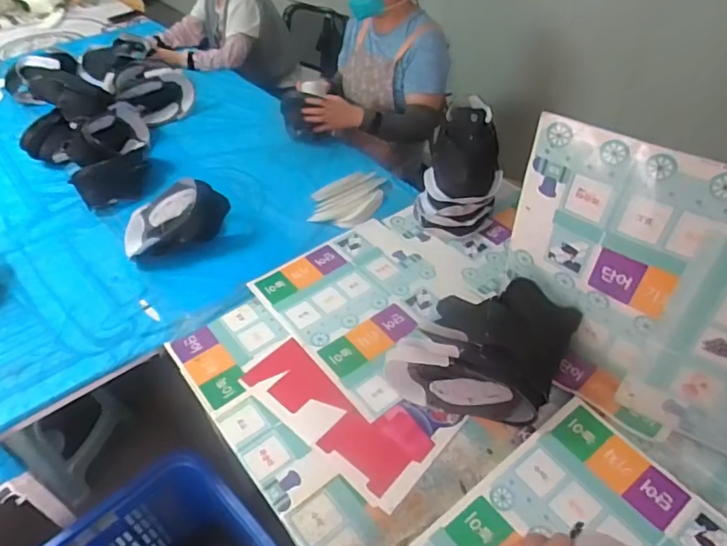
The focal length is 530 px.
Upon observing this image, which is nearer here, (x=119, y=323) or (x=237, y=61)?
(x=119, y=323)

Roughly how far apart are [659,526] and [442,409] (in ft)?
1.289

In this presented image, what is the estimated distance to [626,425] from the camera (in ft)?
3.191

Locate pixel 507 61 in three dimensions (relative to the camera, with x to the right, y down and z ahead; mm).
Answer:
(586, -859, 2157)

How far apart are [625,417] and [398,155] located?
121.0 cm

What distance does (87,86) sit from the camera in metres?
1.852

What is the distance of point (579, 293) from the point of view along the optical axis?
95.6cm

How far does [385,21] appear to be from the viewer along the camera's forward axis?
1796 millimetres

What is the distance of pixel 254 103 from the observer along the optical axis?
1.982m

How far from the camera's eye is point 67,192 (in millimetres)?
1605

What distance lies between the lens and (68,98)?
166.8cm

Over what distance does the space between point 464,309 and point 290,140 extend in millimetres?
999

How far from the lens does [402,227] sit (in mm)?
1403

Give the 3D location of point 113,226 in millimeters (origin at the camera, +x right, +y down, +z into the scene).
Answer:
(-689, -129, 1456)

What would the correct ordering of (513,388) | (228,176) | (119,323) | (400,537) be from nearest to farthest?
(400,537) → (513,388) → (119,323) → (228,176)

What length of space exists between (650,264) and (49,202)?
1.569m

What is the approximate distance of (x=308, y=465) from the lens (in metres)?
0.940

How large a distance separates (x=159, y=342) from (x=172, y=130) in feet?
3.103

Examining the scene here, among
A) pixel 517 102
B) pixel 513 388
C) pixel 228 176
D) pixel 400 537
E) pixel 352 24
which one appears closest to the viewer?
pixel 400 537

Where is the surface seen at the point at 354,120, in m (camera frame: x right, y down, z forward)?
(-0.026, -0.472, 1.635)

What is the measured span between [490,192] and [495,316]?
1.578 ft

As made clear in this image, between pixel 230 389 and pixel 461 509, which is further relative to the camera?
pixel 230 389

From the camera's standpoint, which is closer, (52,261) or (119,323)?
(119,323)
